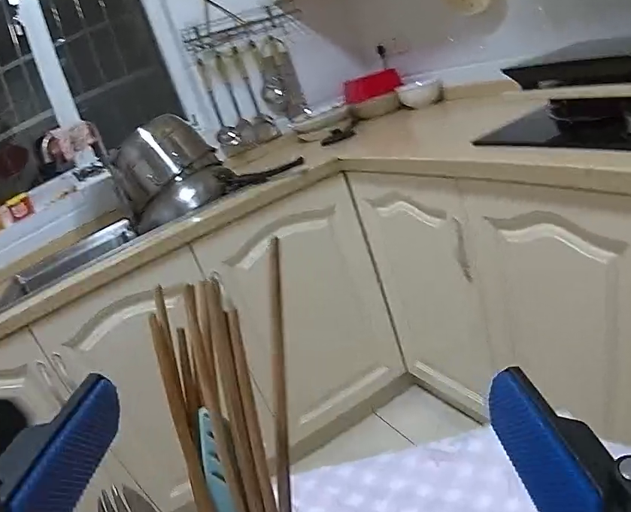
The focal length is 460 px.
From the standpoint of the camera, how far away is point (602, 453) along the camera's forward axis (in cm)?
7.3

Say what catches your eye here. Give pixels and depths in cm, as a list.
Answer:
- teal plastic-handled utensil (210, 456): 20.7 cm

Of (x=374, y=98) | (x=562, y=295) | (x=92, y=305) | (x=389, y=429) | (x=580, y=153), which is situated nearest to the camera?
(x=580, y=153)

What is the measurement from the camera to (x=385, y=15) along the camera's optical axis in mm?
1538

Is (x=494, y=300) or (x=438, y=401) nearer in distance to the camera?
(x=494, y=300)

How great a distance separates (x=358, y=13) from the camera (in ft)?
5.45

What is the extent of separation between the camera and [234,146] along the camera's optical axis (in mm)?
1598

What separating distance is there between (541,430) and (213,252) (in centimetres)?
102.6

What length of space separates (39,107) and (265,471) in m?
1.61

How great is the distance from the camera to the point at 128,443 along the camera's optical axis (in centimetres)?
105.0

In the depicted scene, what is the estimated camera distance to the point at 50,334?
0.92 meters

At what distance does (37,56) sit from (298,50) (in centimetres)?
97.7

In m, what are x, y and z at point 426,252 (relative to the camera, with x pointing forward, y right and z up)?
(1.037, 0.251, 0.006)

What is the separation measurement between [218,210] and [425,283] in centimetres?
51.9

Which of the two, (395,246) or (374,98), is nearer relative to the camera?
(395,246)

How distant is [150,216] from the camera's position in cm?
119.4

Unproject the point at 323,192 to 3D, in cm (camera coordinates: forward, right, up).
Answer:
(116.8, 2.1, 16.2)

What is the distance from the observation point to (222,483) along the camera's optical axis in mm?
204
